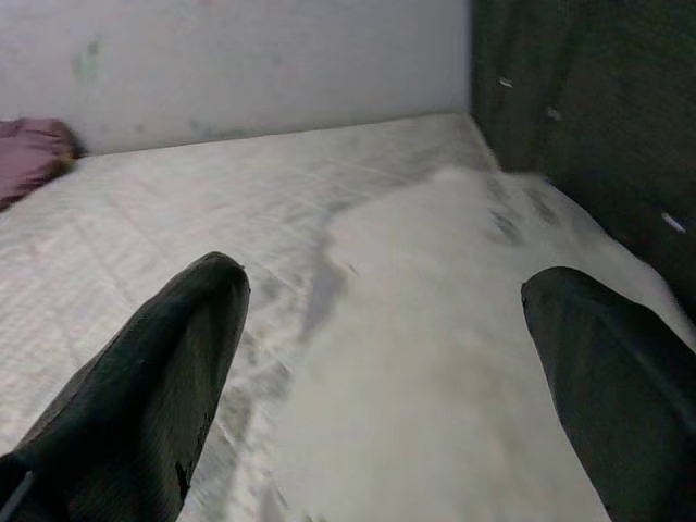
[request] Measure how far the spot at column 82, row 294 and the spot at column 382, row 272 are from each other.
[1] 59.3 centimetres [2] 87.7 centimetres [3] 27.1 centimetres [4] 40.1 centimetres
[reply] [1] 59.3 centimetres
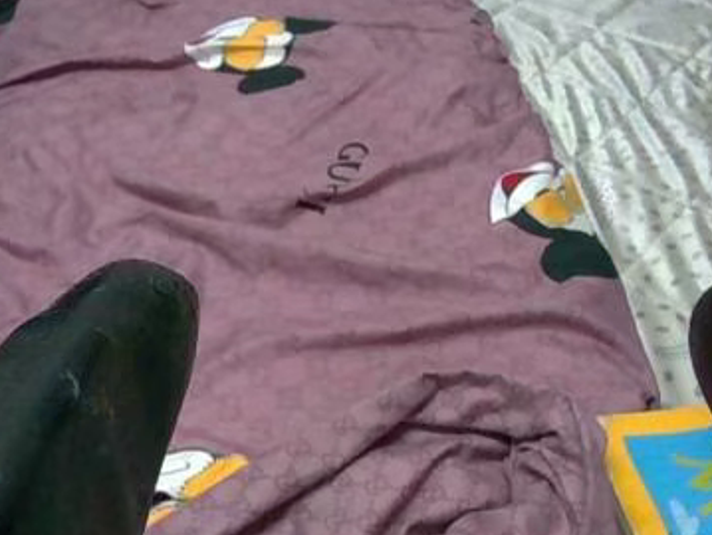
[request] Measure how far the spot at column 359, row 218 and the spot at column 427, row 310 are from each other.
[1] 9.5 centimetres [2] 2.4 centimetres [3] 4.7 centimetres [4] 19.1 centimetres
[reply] [1] 9.5 centimetres
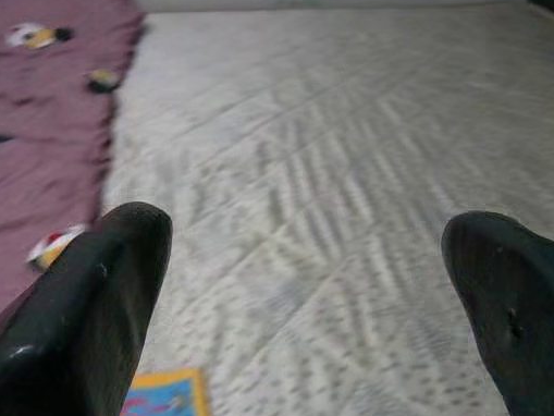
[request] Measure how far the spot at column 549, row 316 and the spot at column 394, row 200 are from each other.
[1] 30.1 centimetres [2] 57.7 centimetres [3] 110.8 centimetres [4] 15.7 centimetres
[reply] [2] 57.7 centimetres
